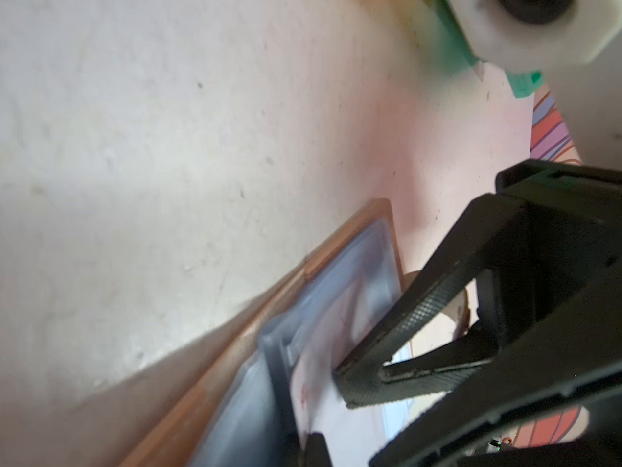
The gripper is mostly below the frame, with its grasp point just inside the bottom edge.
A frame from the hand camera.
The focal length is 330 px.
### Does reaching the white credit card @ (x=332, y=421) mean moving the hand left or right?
Right

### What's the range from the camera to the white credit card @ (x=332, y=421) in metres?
Roughly 0.117 metres

